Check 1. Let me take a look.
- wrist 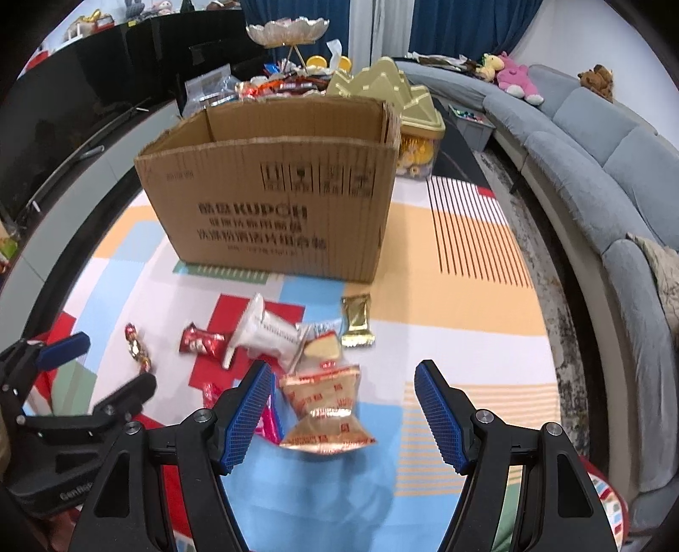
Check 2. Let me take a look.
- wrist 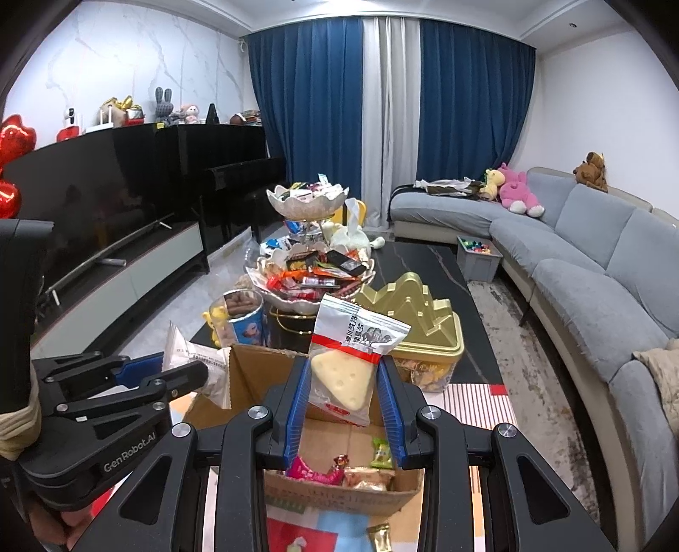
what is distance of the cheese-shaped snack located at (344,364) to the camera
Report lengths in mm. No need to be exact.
roughly 116 mm
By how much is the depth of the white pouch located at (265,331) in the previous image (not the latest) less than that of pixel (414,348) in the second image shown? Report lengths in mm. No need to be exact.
179 mm
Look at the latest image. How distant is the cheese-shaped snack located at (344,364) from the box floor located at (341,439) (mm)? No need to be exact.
roughly 287 mm
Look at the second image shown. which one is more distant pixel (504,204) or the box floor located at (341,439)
pixel (504,204)
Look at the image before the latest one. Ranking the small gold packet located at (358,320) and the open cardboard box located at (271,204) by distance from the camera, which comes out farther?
the small gold packet
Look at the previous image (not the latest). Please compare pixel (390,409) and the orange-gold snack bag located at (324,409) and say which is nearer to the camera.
the orange-gold snack bag located at (324,409)
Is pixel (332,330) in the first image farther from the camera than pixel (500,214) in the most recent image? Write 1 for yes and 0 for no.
0
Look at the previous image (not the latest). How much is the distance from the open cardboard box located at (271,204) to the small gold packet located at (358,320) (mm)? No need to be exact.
roughly 126 mm
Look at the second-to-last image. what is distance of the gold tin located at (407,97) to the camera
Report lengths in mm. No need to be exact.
roughly 295 mm
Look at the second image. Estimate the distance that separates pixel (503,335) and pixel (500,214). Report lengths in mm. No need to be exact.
roughly 992 mm
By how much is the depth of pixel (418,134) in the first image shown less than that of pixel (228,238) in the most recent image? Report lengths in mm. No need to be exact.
1777 mm
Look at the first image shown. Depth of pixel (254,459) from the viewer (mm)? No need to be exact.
roughly 174 mm
